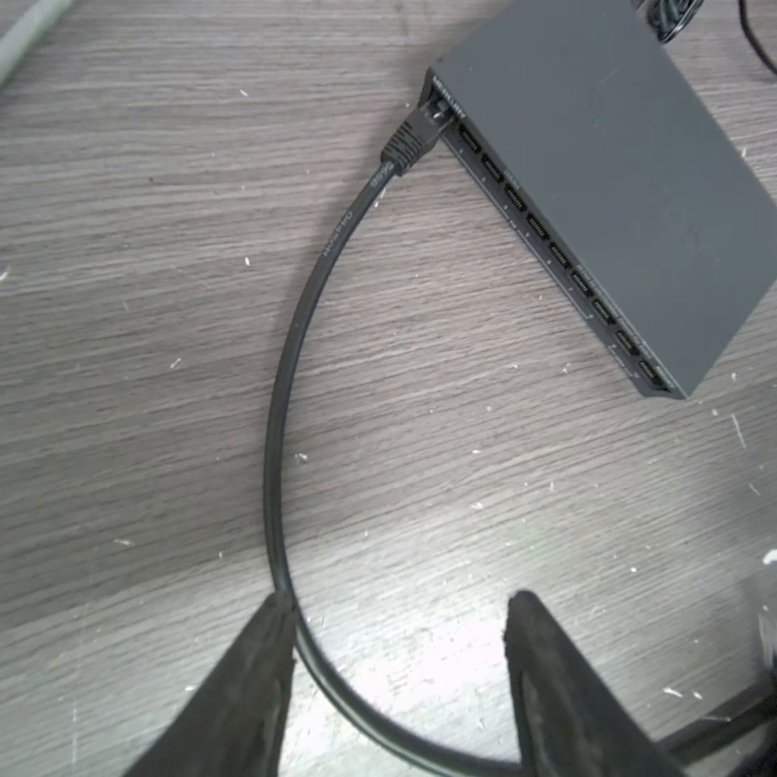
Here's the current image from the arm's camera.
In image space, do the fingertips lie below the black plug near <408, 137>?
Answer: Yes.
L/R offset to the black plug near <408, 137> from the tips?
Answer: It's 0.7 centimetres to the right.
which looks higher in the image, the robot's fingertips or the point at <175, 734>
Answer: The robot's fingertips are higher in the image.
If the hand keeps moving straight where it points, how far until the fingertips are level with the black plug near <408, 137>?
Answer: 12.4 centimetres ahead.
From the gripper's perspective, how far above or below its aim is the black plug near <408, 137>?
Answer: Offset is 8.8 centimetres up.
